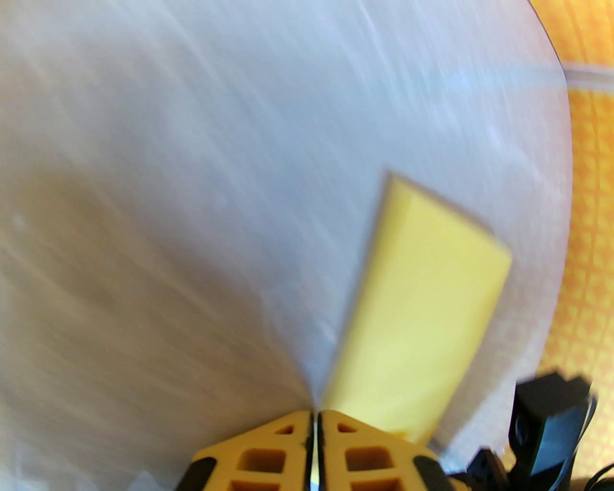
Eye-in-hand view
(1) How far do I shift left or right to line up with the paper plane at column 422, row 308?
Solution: 0.049 m right.
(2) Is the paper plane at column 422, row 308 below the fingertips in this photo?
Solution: No.
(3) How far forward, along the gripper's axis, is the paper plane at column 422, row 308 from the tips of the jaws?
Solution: Around 0.028 m.
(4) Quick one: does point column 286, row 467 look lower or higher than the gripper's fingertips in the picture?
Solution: Lower.
